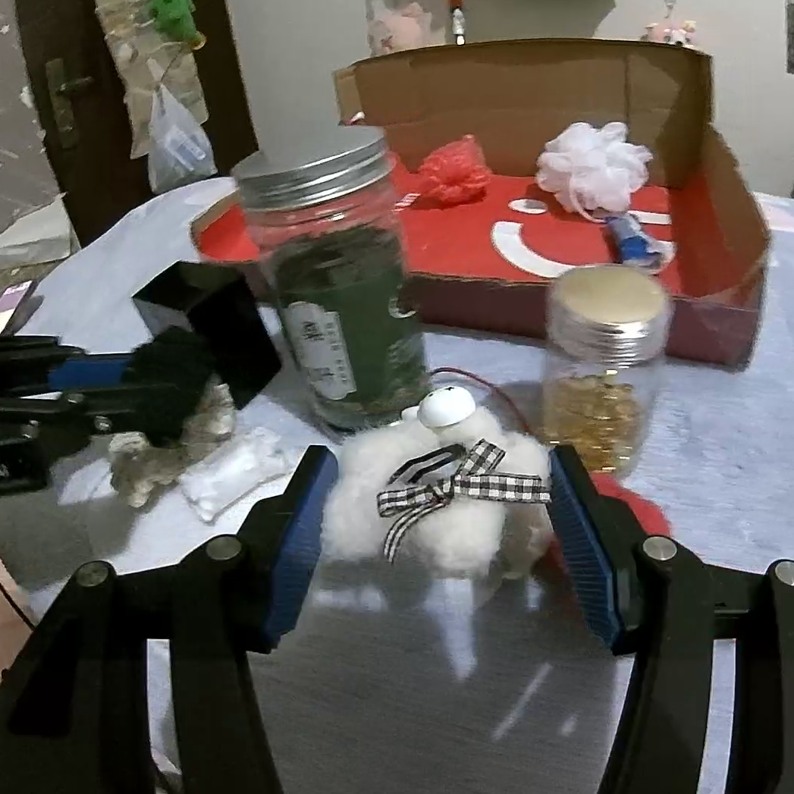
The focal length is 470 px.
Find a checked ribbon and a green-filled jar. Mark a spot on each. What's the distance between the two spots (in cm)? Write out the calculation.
Checked ribbon: pixel (409, 504), depth ≈ 9.9 cm
Green-filled jar: pixel (317, 203), depth ≈ 13.7 cm
Offset in the image plane ≈ 8.4 cm
Depth offset = 13.7 - 9.9 = 3.8 cm
Total distance = √(offset in the image plane² + depth offset²) = √(8.4² + 3.8²) = 9.2 cm
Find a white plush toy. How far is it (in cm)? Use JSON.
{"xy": [460, 539], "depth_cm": 9.3}
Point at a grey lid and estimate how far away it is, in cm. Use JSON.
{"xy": [334, 162], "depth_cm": 13.3}
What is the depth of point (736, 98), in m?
0.93
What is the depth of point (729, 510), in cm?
14.5
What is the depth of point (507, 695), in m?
0.11
